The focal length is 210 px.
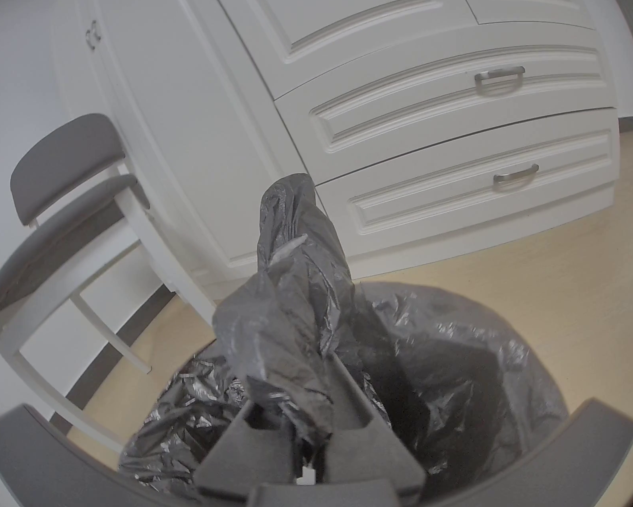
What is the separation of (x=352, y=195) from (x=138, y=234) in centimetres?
37.3

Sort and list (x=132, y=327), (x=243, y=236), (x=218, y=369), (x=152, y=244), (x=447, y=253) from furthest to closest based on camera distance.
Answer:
1. (x=132, y=327)
2. (x=243, y=236)
3. (x=447, y=253)
4. (x=152, y=244)
5. (x=218, y=369)

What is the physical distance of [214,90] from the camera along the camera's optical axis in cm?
31.4

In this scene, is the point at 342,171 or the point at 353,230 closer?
the point at 342,171

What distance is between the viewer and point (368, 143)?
334mm

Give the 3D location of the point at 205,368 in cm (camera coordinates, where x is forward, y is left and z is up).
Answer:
(13.3, 8.3, -8.9)

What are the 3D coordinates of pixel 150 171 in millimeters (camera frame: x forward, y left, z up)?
(454, 476, 232)

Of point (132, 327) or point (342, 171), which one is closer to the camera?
point (342, 171)

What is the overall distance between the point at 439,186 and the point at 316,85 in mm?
290

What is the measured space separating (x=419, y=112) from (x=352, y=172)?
0.527 feet

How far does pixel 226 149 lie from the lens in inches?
15.28

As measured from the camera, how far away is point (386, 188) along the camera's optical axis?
0.376m

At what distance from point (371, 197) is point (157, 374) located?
801mm

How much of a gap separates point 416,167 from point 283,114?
0.264 m

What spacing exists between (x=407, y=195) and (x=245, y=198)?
0.350 m

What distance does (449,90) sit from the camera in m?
0.249

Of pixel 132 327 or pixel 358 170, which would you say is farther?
pixel 132 327

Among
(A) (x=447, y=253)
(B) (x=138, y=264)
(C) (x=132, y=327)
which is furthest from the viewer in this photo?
(B) (x=138, y=264)

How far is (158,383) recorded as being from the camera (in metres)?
0.457

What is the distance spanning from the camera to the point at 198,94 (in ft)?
1.053

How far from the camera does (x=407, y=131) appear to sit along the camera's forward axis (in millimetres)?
307

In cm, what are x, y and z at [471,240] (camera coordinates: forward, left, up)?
(40.0, -34.8, 2.5)

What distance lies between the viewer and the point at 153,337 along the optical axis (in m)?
0.691
